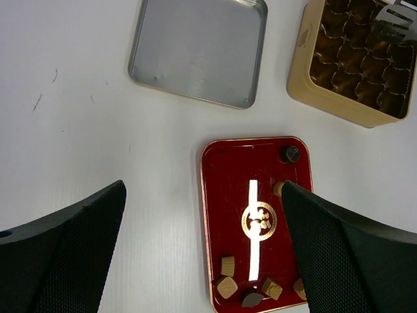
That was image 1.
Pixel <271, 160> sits 0.39 metres from the camera.
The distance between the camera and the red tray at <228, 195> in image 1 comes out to 0.37 metres.
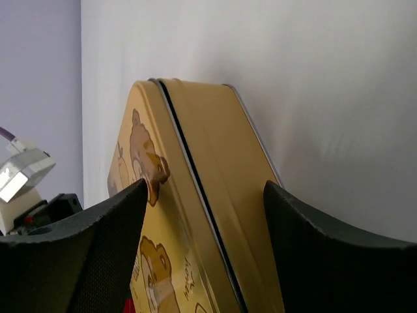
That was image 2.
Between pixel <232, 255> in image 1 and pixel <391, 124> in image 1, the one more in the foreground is pixel <232, 255> in image 1.
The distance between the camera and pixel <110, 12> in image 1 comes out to 0.35 metres.
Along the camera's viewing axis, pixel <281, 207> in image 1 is 0.38 metres out.
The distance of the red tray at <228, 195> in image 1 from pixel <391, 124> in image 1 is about 0.33 metres.
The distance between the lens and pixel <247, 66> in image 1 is 0.39 metres.
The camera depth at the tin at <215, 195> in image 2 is 0.13 metres.
